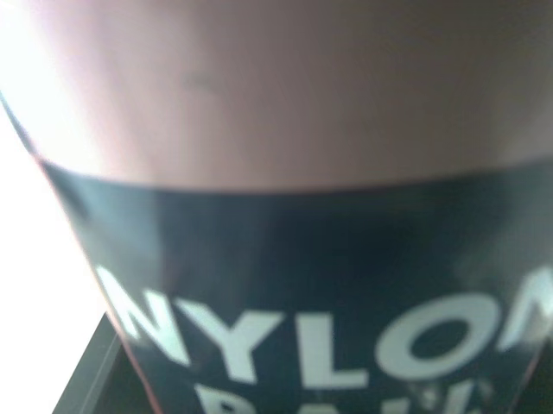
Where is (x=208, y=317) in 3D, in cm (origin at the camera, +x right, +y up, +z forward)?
(-1.4, -2.2, 6.8)

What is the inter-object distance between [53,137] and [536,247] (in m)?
0.090

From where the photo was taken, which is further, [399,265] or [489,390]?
[489,390]

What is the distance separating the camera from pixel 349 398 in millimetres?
74

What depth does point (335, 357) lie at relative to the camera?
0.068 metres

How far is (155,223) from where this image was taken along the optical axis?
61 millimetres

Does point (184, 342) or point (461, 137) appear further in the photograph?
point (184, 342)

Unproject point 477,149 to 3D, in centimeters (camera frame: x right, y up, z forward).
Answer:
(3.0, 0.8, 5.0)

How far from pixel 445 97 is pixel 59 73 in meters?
0.060

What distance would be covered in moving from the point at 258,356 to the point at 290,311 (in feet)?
0.048

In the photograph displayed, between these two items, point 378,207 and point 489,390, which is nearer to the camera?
point 378,207

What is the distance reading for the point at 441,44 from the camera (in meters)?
0.043

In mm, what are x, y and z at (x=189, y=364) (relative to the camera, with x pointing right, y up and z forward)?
(-20, -37, 77)

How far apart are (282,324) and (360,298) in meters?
0.016

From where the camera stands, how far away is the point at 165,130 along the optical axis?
0.053 metres

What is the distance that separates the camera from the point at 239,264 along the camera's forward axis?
0.198ft

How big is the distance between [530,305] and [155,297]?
7.6cm

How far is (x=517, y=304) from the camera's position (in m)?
0.066

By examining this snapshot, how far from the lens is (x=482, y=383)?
0.251 ft

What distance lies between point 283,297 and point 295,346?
0.013 meters

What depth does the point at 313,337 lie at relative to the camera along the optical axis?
0.066 m
